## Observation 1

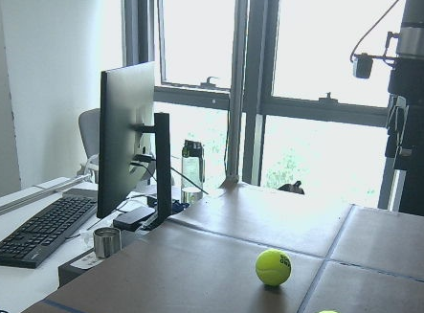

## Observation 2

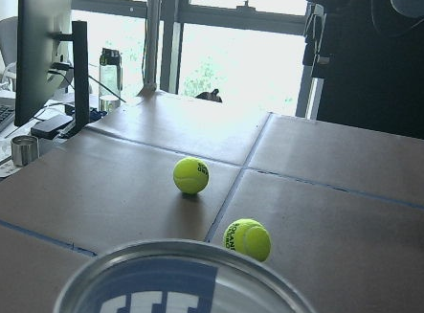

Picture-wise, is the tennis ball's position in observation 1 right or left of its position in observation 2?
Right.
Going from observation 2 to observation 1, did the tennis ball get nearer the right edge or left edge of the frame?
Right edge.
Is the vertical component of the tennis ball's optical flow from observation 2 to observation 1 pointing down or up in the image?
Down.
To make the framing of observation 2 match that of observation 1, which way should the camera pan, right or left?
Left.
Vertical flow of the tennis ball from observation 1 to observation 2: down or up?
Up.
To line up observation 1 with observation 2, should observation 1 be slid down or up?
Up.
